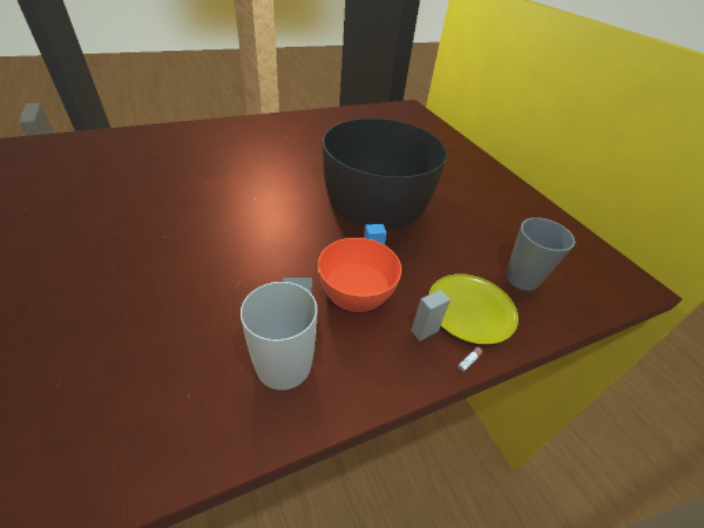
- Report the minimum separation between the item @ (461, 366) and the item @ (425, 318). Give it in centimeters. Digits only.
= 5.3
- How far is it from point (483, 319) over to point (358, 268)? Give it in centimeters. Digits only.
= 20.7
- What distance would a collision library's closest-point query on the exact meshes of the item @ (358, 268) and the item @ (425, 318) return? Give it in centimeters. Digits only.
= 4.7
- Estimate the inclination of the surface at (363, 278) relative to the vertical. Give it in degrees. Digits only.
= 90
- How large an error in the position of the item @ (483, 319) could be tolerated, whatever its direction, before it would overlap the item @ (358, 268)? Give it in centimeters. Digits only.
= 5.5
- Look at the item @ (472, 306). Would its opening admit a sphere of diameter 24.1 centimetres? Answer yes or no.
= No
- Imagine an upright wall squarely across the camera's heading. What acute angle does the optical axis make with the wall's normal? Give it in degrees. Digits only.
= 44
